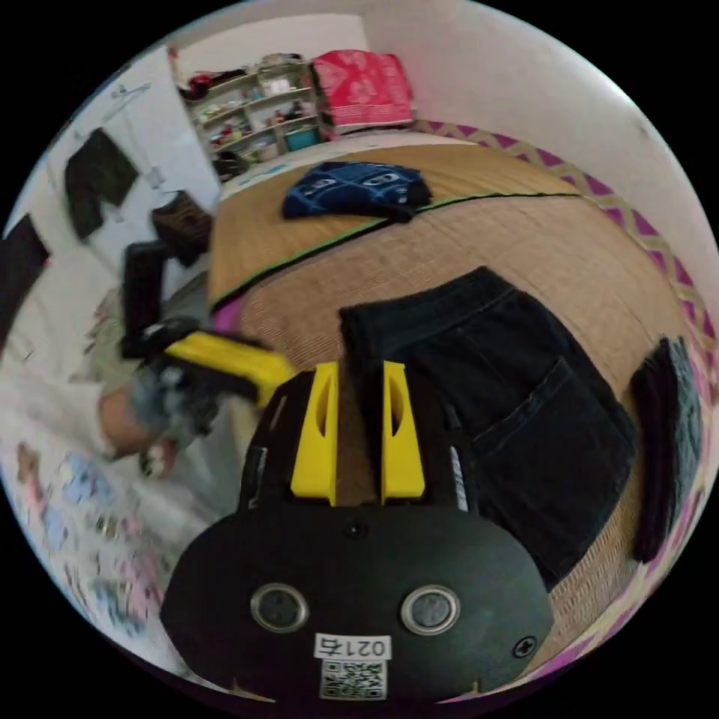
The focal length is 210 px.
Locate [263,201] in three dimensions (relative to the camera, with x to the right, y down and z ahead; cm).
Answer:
(-39.8, -66.6, 65.4)

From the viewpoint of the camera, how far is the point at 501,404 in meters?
0.23

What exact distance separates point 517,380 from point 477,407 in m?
0.08

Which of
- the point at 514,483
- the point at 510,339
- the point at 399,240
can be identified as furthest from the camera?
the point at 399,240

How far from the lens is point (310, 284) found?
14.84 inches

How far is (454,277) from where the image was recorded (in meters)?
0.34

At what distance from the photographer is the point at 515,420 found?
0.22m

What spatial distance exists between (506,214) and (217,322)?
813 mm

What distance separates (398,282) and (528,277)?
10.92 inches

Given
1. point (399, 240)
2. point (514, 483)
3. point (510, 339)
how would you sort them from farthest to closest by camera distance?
point (399, 240) > point (510, 339) > point (514, 483)

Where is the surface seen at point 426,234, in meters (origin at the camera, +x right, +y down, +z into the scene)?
(0.145, -0.291, 0.409)

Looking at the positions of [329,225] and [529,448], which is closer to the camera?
[529,448]

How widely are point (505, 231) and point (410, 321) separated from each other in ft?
1.40

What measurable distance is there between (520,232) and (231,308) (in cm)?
73.4

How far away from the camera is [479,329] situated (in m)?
0.28

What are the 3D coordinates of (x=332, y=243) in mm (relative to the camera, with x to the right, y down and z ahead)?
(-66, -271, 426)

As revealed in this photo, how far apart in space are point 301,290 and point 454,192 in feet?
1.96

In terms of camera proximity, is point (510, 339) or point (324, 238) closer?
point (510, 339)

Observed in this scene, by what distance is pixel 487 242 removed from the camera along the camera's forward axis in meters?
0.39

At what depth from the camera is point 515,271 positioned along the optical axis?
340 millimetres

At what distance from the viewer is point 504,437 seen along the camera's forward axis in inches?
8.46

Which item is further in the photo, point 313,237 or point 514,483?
point 313,237

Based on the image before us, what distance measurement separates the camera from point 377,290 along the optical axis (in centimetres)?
34.8
